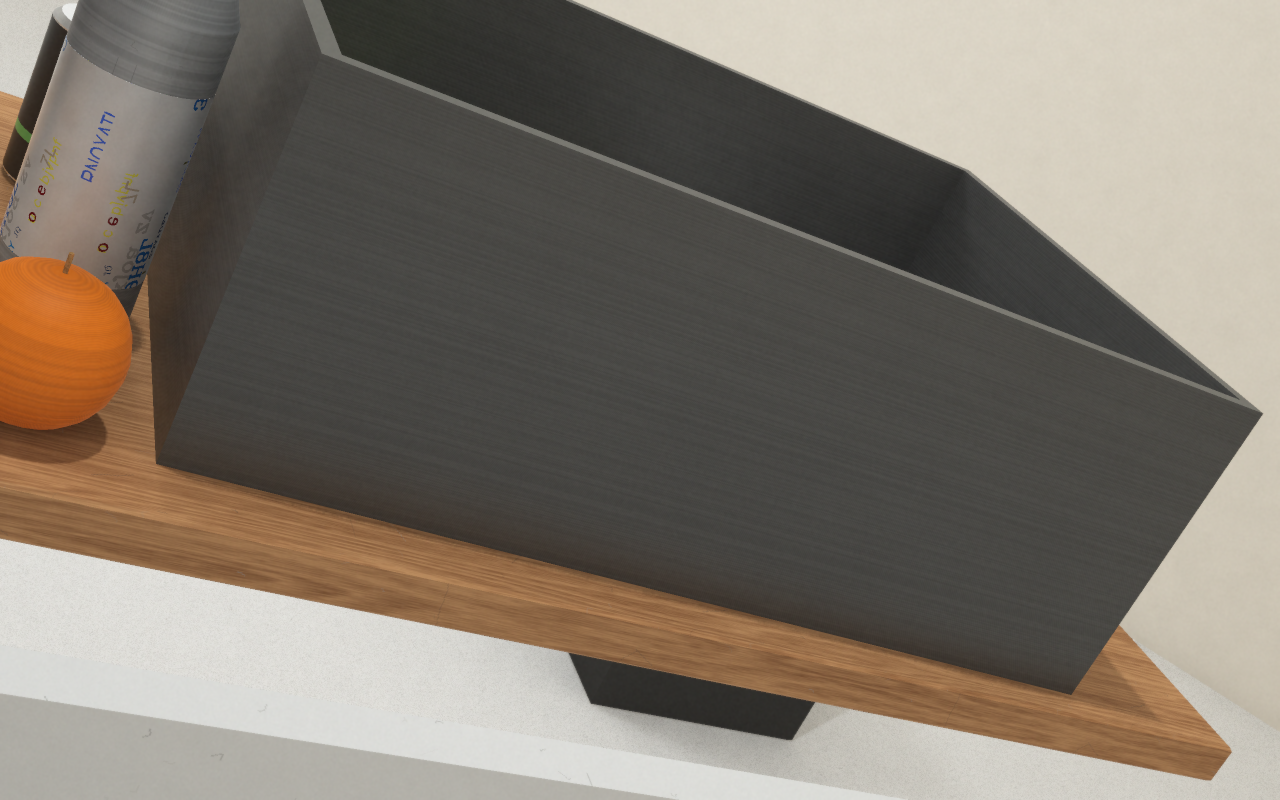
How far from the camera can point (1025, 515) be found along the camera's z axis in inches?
37.72

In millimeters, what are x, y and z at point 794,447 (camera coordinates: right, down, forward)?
(85, 26, 886)

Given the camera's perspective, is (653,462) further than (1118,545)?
No

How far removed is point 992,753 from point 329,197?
2546 millimetres

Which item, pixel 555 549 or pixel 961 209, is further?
pixel 961 209

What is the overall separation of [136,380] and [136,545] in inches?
5.10

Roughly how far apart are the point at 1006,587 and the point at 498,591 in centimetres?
33.4

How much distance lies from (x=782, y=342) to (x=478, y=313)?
0.542 ft

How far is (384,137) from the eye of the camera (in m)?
0.735

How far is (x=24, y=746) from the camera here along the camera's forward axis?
424 mm

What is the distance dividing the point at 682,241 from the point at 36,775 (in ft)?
1.486

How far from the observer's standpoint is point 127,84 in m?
0.780

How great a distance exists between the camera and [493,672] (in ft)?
8.195

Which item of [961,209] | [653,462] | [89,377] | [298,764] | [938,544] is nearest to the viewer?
[298,764]

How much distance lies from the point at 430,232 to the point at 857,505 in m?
0.305

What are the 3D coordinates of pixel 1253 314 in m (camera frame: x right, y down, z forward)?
(1.402, -0.195, 3.686)

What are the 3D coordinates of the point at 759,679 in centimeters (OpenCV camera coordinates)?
(6.8, 15.9, 91.7)

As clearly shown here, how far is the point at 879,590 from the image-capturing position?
0.955 m

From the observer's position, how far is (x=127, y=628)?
218.2 cm

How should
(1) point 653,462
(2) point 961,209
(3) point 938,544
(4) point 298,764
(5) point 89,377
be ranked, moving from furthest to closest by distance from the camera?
(2) point 961,209 → (3) point 938,544 → (1) point 653,462 → (5) point 89,377 → (4) point 298,764

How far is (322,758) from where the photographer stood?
457 mm

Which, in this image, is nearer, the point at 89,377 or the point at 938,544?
the point at 89,377

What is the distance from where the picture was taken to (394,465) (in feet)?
2.694
